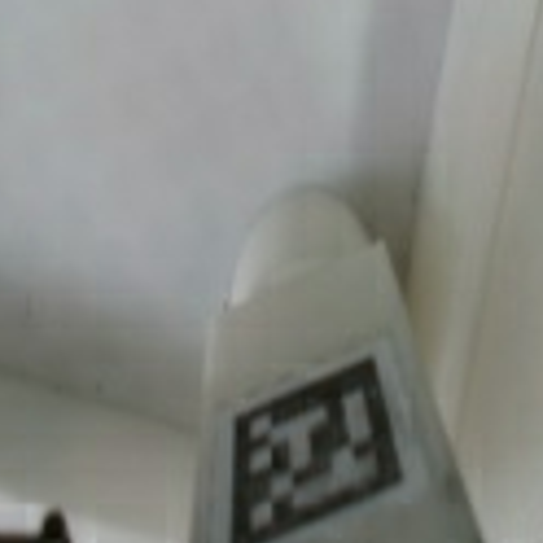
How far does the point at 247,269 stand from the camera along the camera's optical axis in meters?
0.134

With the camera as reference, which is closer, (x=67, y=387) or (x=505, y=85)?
(x=505, y=85)

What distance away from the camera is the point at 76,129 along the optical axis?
137 mm

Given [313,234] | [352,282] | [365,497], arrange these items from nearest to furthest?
[365,497]
[352,282]
[313,234]

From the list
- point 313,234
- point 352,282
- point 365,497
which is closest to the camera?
point 365,497

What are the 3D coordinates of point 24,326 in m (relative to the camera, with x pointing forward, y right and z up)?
(0.143, -0.050, -0.006)

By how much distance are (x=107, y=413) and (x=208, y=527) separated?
0.072m

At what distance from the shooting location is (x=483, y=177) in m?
0.113

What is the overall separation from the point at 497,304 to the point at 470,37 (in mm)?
27

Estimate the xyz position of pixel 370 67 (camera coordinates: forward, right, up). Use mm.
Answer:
(136, 20, 23)

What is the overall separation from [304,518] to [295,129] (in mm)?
71

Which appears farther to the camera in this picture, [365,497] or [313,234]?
[313,234]

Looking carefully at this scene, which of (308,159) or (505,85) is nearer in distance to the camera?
(505,85)

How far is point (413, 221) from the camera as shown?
5.56 inches

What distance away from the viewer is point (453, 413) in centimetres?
12.1

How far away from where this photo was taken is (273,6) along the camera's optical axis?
0.134 metres

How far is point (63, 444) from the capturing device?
0.133m

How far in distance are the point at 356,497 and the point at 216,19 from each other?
75 mm

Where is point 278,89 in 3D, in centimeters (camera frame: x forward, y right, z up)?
(13.7, 0.1, 2.0)

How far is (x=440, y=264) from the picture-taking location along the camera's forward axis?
0.122 meters

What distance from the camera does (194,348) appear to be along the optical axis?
0.145m

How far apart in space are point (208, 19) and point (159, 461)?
0.161 ft

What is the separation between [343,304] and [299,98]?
4.2 cm
